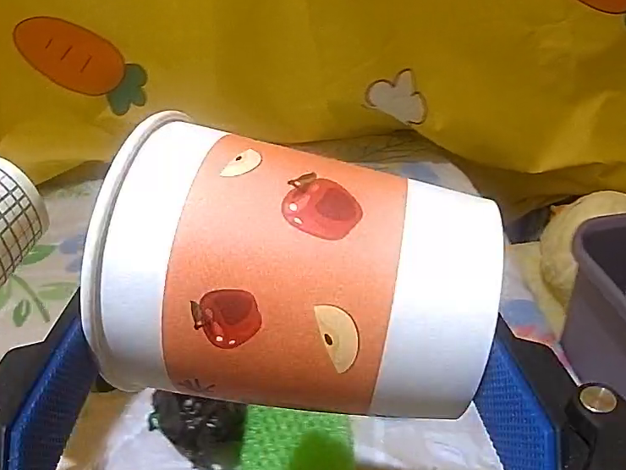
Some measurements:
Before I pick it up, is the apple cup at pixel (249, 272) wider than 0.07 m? no
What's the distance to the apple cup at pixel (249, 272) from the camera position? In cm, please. The z-distance from the camera to the apple cup at pixel (249, 272) is 9.0 cm.
